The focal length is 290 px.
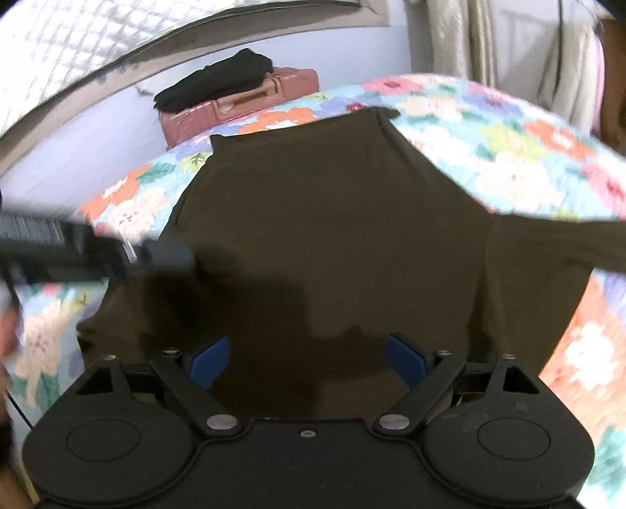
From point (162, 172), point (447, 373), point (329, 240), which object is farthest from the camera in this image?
point (162, 172)

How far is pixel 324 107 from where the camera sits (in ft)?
1.796

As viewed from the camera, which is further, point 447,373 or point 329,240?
point 329,240

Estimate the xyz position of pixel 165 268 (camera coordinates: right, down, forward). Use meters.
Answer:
(-0.065, -0.002, 0.123)

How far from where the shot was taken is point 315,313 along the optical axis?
8.77 inches

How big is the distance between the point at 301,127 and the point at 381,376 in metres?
0.429

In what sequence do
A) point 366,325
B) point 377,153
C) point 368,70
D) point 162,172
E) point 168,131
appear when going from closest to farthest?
point 366,325 < point 377,153 < point 162,172 < point 168,131 < point 368,70

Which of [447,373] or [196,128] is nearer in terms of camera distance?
[447,373]

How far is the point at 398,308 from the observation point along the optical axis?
0.693 feet

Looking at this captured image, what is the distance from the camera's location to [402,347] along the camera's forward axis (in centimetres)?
11.2

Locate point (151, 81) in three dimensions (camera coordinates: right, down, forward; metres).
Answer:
(-0.486, -0.594, 0.663)

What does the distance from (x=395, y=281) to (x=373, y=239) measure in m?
0.052

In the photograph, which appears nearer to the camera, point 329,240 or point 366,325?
point 366,325

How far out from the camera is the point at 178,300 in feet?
0.811

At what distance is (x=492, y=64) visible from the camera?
83.4 centimetres

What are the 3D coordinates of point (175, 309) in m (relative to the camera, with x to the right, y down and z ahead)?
(-0.120, 0.034, 0.243)

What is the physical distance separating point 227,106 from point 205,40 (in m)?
0.364

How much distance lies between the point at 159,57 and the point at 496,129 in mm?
925

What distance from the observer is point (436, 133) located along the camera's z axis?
0.408 m

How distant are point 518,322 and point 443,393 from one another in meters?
0.164

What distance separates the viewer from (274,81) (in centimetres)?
62.5

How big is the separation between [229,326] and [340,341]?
9.1cm

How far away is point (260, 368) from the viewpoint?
0.200 m
